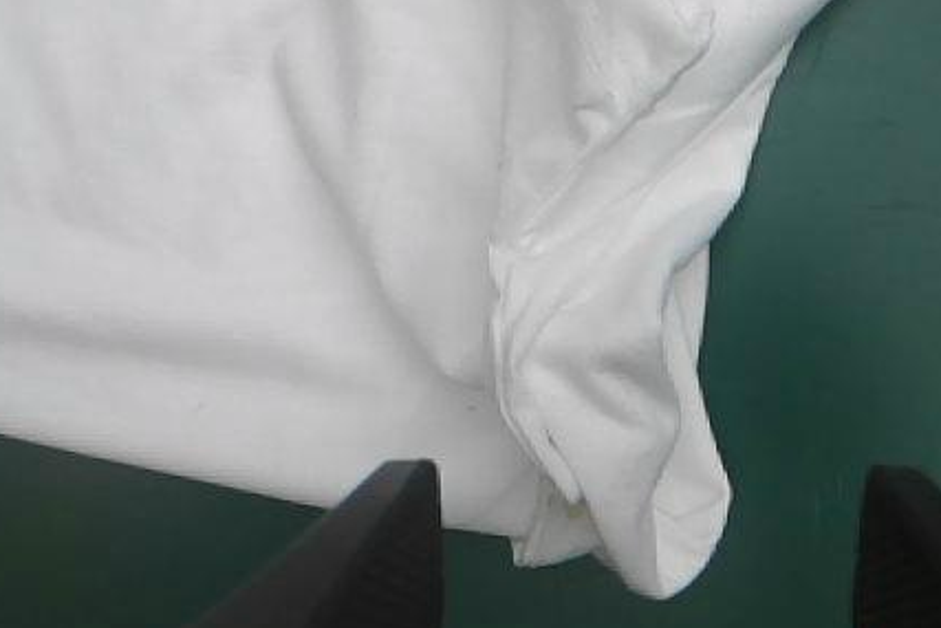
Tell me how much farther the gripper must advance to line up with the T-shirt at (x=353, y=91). 17.9 cm
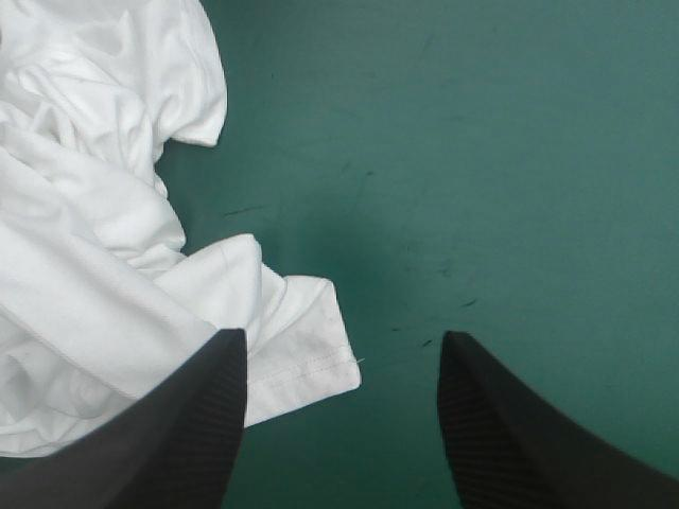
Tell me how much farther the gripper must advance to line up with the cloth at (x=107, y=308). 8.5 cm
